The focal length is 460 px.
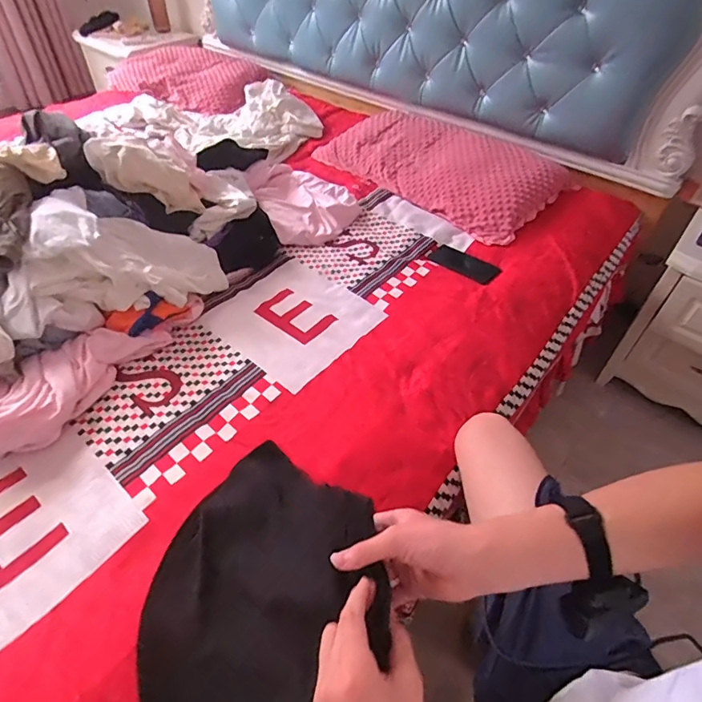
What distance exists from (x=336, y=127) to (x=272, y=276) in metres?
0.77

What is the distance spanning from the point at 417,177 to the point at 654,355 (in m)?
0.81

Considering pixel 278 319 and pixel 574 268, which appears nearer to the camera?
pixel 278 319

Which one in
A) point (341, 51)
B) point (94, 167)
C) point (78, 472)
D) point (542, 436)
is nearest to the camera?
point (78, 472)

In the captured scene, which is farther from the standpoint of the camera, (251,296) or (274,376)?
(251,296)

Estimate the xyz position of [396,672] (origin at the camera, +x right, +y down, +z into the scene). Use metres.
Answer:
(0.035, 0.247, 0.356)

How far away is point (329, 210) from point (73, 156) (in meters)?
0.59

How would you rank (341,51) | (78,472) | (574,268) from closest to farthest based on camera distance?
(78,472) < (574,268) < (341,51)

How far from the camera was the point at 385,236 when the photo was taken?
1205mm

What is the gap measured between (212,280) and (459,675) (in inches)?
35.95

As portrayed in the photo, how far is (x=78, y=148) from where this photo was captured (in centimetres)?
98.1

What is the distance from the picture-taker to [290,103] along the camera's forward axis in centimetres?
158.0

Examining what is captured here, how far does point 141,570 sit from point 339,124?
4.778 feet

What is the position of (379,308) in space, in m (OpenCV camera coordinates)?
(0.062, -0.094, 1.015)

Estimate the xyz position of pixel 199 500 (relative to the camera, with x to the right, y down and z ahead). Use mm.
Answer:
(-224, 222, 687)

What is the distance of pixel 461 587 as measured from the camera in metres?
0.40

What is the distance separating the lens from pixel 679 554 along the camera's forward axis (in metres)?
0.39

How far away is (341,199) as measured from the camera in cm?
125.5

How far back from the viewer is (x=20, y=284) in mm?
814

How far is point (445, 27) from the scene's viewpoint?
1.35 metres

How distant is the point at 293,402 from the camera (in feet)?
2.70

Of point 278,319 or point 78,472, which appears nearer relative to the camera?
point 78,472

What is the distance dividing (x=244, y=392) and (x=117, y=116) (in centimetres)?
132.7
